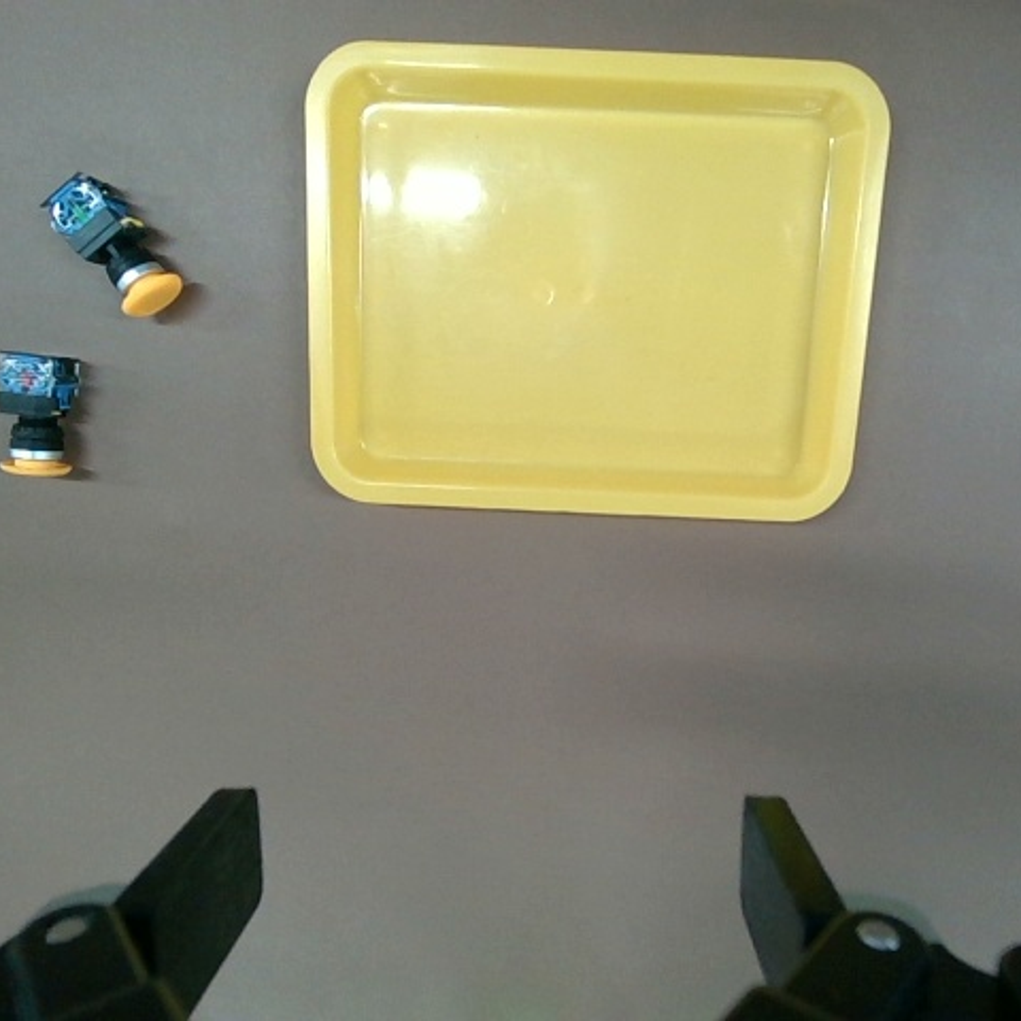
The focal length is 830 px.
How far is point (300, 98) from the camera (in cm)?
49.4
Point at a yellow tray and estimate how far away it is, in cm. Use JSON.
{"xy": [594, 279], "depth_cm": 51.2}
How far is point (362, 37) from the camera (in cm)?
48.6
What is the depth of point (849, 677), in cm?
56.4
